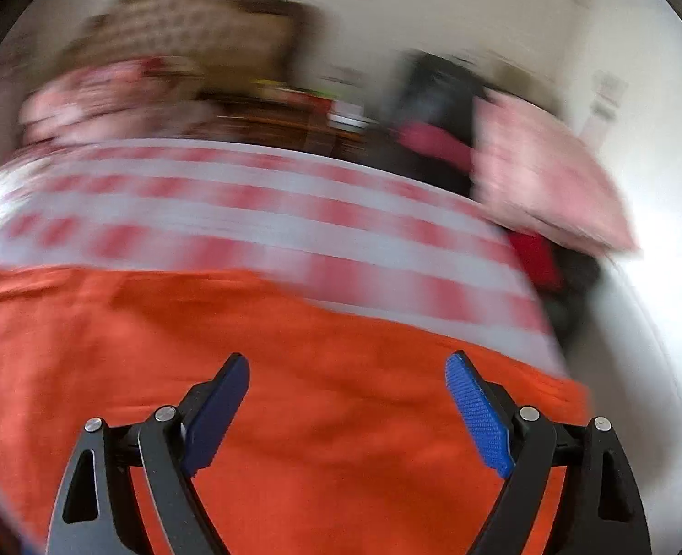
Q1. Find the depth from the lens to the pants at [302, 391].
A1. Looks like 0.161m.

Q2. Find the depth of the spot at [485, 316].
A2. Looks like 0.260m.

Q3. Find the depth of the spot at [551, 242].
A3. Looks like 0.692m.

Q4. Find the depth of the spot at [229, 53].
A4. Looks like 1.029m.

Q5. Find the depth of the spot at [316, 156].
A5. Looks like 0.443m.

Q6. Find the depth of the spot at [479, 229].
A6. Looks like 0.392m.

